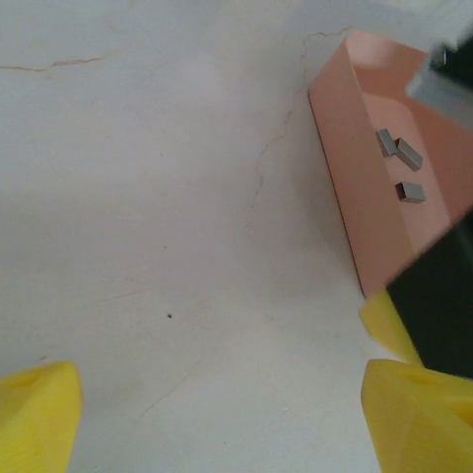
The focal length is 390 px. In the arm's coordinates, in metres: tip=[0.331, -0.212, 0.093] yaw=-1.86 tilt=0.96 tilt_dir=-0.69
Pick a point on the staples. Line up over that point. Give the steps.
Staples: at (409, 153)
Going straight down, the gripper lands at: (131, 389)
Gap right in the image ≈ 0.197 m
Gap up in the image ≈ 0.167 m
Image right, in the arm's axes = (cos(yaw), sin(yaw)) = (cos(-1.86), sin(-1.86)) = (-0.285, -0.958)
Image up, in the arm's axes = (-sin(yaw), cos(yaw)) = (0.958, -0.285)
Move = gap right × image right + gap up × image up = 0.197 × (-0.285, -0.958) + 0.167 × (0.958, -0.285) = (0.104, -0.236) m
New position = tip + move = (0.331, -0.212) + (0.104, -0.236) = (0.435, -0.448) m
Length of the move = √(0.104² + (-0.236)²) = 0.258 m
Lined up already (within 0.02 m)? 0.258 ≥ 0.02, so no
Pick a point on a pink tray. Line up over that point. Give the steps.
Pink tray: at (363, 196)
Going straight down, the gripper lands at: (131, 389)
Gap right in the image ≈ 0.120 m
Gap up in the image ≈ 0.104 m
Image right, in the arm's axes = (cos(yaw), sin(yaw)) = (cos(-1.86), sin(-1.86)) = (-0.285, -0.958)
Image up, in the arm's axes = (-sin(yaw), cos(yaw)) = (0.958, -0.285)
Move = gap right × image right + gap up × image up = 0.120 × (-0.285, -0.958) + 0.104 × (0.958, -0.285) = (0.065, -0.145) m
New position = tip + move = (0.331, -0.212) + (0.065, -0.145) = (0.396, -0.357) m
Length of the move = √(0.065² + (-0.145)²) = 0.159 m
Lined up already (within 0.02 m)? 0.159 ≥ 0.02, so no
